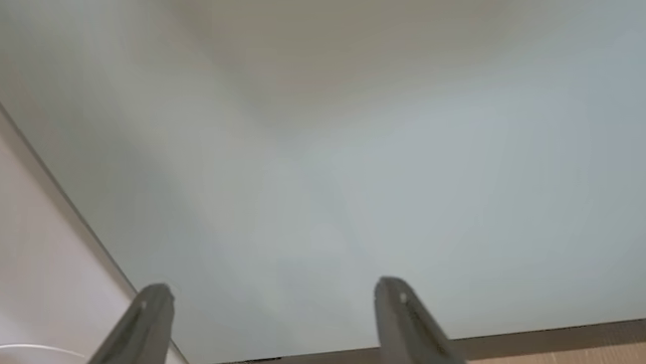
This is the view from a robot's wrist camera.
Give the depth of the pale green cabinet panel near (x=388, y=72) relative to the camera. Round it. 19 cm
Checking: how far is the spot at pixel (x=159, y=140) from my camera right now? Round it. 20 cm
The spot at pixel (x=521, y=198) or the spot at pixel (x=618, y=261), which one's closer? The spot at pixel (x=521, y=198)
Which is nearest the camera out of the spot at pixel (x=503, y=145) and the spot at pixel (x=277, y=8)? The spot at pixel (x=277, y=8)
Give me the depth of the spot at pixel (x=58, y=232). Round it. 24 cm
How far does the camera sit from the spot at pixel (x=106, y=227)? Round it. 24 cm
Please give distance of the pale green cabinet panel near (x=388, y=72) from the spot at pixel (x=159, y=140). Round it. 10 cm
